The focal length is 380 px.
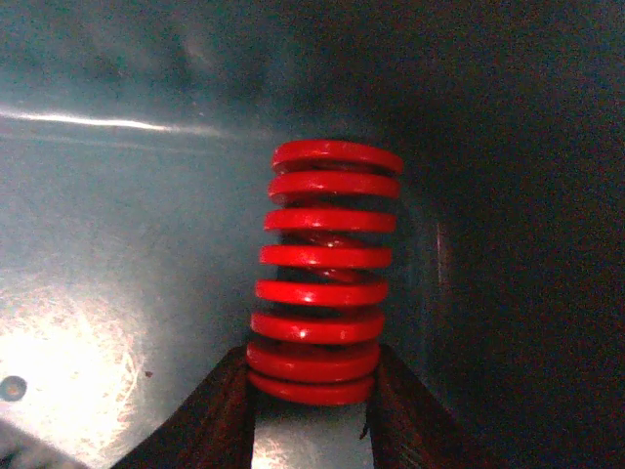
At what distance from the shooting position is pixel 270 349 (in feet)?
0.264

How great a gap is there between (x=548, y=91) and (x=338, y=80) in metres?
0.038

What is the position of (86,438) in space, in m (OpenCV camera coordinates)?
(-0.054, 0.050, 0.090)

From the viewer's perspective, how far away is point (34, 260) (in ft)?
0.291

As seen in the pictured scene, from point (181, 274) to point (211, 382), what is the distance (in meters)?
0.031

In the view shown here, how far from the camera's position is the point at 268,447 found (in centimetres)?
10.0

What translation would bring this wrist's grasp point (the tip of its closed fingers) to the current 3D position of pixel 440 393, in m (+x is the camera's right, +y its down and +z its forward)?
(0.035, 0.011, 0.008)

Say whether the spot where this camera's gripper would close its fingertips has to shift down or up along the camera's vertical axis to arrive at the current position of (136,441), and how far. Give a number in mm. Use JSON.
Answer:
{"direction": "down", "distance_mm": 18}

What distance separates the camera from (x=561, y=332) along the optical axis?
7.2cm

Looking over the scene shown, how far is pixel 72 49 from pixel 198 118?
0.092ft

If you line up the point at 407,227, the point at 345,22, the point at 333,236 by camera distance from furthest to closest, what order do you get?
the point at 407,227 → the point at 333,236 → the point at 345,22

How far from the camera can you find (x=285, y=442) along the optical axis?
101 mm

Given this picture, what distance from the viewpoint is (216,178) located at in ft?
0.310

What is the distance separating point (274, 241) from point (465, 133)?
0.052m

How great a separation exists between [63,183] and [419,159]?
8.7cm

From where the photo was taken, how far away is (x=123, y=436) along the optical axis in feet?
0.301

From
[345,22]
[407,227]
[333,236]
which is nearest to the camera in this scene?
[345,22]

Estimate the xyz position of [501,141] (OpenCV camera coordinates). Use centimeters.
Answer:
(3.9, -1.9, 7.7)

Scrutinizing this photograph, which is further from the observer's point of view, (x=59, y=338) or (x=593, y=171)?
(x=59, y=338)

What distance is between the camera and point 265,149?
0.318 feet

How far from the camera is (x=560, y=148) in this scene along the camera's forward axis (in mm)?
69

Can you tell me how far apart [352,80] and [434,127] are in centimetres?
2.2

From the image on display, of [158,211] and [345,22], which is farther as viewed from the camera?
[158,211]

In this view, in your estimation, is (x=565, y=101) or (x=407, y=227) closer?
(x=565, y=101)

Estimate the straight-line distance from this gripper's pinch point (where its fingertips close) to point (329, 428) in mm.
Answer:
22

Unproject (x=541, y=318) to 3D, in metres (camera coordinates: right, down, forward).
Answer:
(0.047, 0.017, 0.077)

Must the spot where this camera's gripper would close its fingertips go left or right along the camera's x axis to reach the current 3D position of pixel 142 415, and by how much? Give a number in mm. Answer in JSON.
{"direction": "left", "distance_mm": 42}
